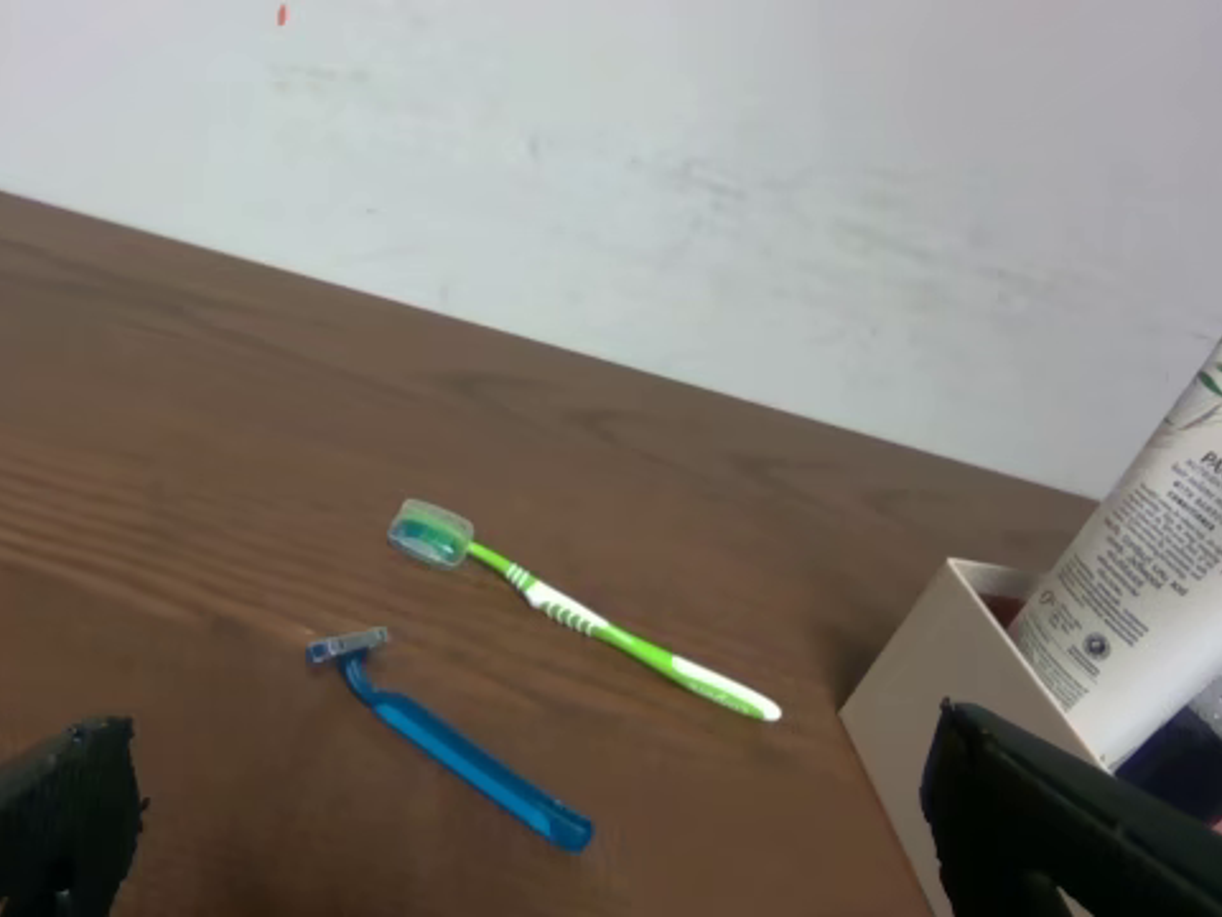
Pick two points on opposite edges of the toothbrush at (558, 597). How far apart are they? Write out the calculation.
Actual size ~ 18.5 cm
Endpoints: (398, 517), (781, 709)
Size in pixels = sqrt((781 - 398)**2 + (709 - 517)**2) = 428 px
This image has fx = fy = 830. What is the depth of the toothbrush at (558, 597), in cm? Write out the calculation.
Depth = focal length * actual size / size in pixels = 830 * 18.5 / 428 = 35.9 cm
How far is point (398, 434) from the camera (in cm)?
46.2
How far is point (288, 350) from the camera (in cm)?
50.5
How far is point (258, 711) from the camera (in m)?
0.288
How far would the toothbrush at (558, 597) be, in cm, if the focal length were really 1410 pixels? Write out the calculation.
Depth = focal length * actual size / size in pixels = 1410 * 18.5 / 428 = 60.9 cm
